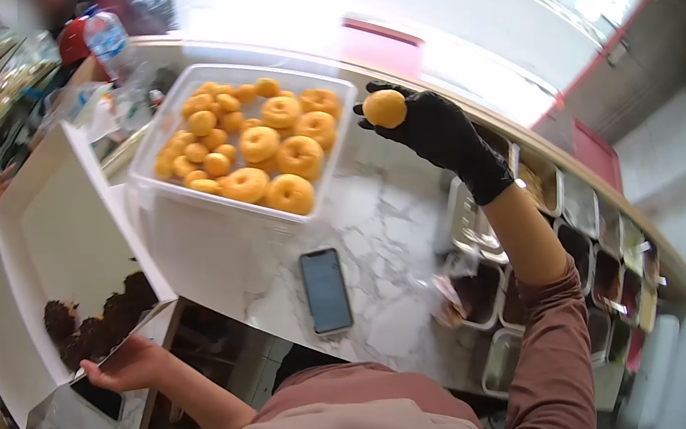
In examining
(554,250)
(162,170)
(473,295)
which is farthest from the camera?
(473,295)

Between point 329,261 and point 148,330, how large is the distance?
15.00 inches

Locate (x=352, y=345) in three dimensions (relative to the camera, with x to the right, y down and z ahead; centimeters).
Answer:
(2.0, 23.2, 50.1)

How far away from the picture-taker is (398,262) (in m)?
0.559

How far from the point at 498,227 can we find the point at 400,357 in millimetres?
312

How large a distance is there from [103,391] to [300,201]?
1.821ft

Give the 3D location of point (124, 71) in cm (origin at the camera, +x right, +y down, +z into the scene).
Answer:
(-56.4, -40.5, 57.9)

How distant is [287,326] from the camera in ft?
1.638

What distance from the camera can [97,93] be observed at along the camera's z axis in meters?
0.512

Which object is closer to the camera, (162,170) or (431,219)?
(162,170)

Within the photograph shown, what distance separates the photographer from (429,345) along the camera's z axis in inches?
20.14

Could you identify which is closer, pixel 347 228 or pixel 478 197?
pixel 478 197

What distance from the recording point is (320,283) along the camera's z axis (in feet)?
1.701

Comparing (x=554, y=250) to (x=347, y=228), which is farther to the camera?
(x=347, y=228)

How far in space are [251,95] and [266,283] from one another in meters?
0.370

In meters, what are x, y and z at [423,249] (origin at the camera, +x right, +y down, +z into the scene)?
(0.156, 0.065, 0.566)

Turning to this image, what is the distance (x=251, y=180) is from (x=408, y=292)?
0.346 metres

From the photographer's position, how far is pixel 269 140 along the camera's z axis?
19.32 inches

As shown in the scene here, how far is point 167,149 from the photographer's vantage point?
498 millimetres

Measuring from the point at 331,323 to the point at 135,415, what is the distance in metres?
0.464

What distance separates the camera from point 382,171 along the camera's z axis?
0.619 m

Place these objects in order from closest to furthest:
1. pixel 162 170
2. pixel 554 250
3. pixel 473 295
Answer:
1. pixel 554 250
2. pixel 162 170
3. pixel 473 295

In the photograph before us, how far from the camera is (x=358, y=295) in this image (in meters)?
0.532
